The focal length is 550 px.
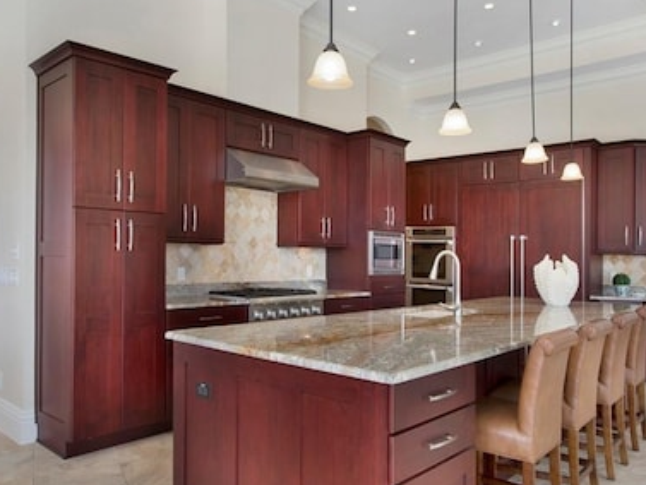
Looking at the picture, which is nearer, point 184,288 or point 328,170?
point 184,288

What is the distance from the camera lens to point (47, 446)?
3636mm

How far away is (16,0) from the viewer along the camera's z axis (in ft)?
12.8

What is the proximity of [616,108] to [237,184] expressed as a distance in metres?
4.53

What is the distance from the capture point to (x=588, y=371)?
2.73 metres

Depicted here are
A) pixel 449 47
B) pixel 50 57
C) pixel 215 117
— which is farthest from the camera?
pixel 449 47

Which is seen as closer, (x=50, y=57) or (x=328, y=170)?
(x=50, y=57)

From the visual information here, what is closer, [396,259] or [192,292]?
[192,292]

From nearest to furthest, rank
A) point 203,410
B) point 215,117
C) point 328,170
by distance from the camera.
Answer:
point 203,410
point 215,117
point 328,170

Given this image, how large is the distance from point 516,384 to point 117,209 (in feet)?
8.77

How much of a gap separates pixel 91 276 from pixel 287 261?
2.26m

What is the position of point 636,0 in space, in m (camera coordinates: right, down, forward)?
(3.02, -2.32, 5.25)

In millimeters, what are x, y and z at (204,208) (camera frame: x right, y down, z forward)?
(-946, -276, 4453)

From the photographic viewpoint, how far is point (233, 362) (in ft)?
7.37

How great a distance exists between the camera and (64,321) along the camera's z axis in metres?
3.50

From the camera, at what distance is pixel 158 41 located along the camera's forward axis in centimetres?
462

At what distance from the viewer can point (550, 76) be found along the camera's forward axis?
21.3 feet

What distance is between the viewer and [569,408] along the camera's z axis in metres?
2.65

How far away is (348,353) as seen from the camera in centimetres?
204

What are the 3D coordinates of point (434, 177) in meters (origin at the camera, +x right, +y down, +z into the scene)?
(1.46, -0.85, 7.18)

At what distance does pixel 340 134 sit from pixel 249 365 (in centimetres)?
390

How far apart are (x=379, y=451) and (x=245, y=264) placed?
134 inches

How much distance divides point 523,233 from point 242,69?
3.68 metres
